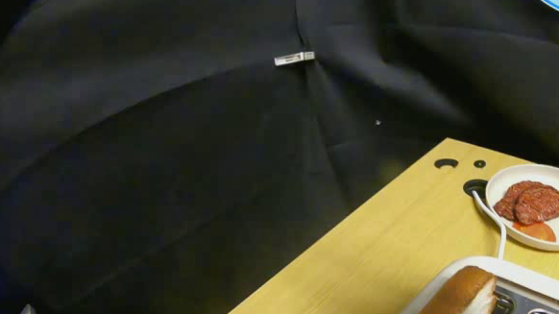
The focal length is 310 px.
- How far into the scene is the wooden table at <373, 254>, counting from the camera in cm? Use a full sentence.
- Measured from the camera, the wooden table at <373, 254> is 39.9 centimeters away.
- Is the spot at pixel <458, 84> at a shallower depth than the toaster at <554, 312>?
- Nope
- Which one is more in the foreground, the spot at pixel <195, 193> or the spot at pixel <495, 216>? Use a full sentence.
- Checking the spot at pixel <195, 193> against the spot at pixel <495, 216>, the one with less depth is the spot at pixel <495, 216>.
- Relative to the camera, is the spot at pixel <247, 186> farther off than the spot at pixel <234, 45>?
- Yep
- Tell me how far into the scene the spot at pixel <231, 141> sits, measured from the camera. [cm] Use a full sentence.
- Relative to the camera, the spot at pixel <231, 141> sits at a depth of 66.4 centimeters.
